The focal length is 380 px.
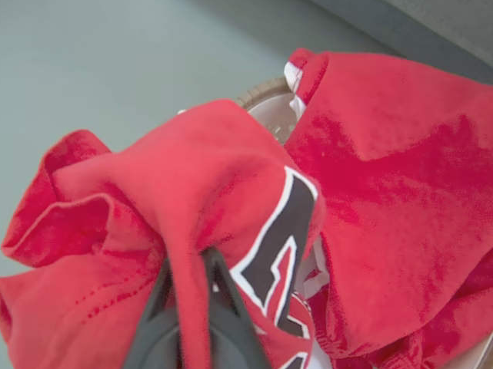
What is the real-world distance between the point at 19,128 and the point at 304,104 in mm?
348

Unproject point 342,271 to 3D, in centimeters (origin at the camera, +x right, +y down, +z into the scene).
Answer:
(5.9, 5.5, 24.1)

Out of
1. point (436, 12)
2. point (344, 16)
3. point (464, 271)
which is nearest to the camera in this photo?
point (464, 271)

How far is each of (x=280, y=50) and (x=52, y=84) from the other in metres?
0.280

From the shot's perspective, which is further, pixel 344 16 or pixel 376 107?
pixel 344 16

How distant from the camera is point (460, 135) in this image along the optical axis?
24.4 centimetres

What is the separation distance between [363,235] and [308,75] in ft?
0.363

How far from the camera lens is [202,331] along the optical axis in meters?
0.075

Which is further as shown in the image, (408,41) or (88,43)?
(88,43)

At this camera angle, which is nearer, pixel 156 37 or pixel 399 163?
pixel 399 163

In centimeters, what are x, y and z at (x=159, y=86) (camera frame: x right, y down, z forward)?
(-10.4, -11.7, 45.4)

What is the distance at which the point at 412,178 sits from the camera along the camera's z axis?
10.02 inches

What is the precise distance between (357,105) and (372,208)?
67 millimetres

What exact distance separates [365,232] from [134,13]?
40.5 cm

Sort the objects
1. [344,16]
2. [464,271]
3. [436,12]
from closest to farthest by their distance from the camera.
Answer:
[464,271] → [436,12] → [344,16]

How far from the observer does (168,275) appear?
0.282 feet

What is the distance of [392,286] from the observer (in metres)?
0.243

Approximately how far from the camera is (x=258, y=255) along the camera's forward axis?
0.350 feet

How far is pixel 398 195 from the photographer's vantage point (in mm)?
257

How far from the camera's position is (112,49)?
0.467 meters

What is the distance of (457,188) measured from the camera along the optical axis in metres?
0.249

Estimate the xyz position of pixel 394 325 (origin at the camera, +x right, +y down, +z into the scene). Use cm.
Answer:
(9.0, 8.7, 23.4)

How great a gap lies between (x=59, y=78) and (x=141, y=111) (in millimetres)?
116
